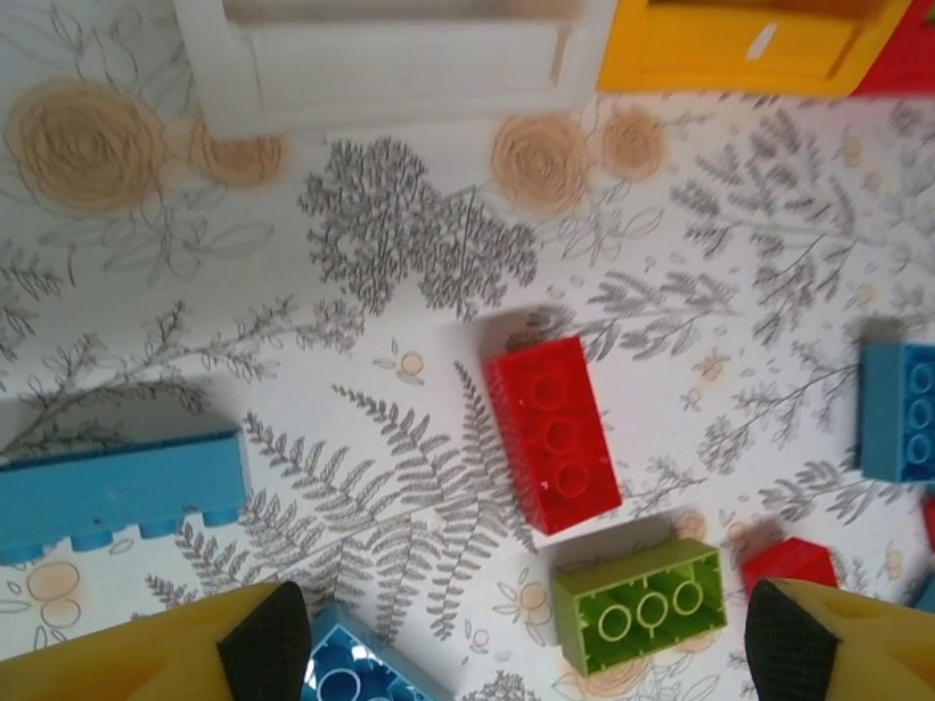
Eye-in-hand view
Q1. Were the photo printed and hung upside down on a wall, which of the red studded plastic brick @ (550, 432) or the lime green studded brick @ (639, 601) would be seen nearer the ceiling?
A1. the lime green studded brick

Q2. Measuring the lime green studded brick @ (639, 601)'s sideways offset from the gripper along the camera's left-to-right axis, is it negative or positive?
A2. positive

